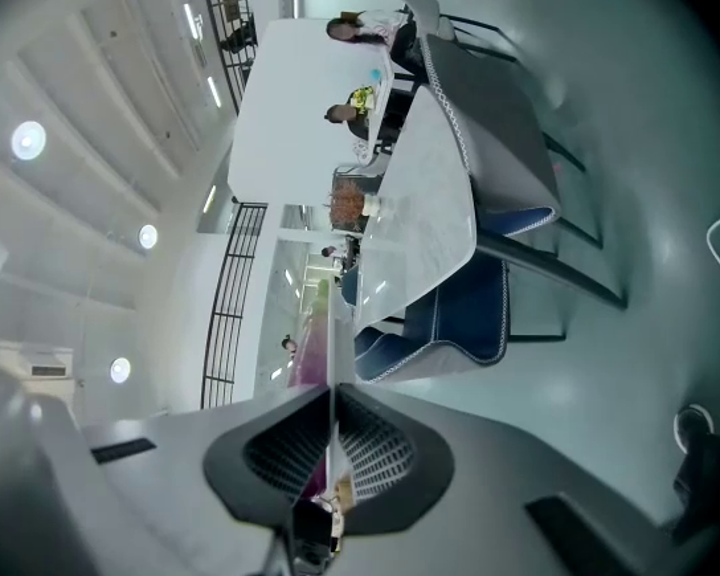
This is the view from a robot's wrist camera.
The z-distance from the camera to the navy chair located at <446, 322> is 33.2 in.
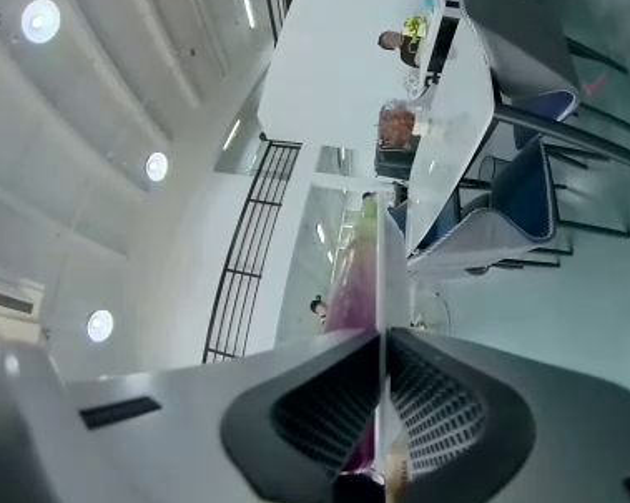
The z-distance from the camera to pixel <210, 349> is 179.8 in.
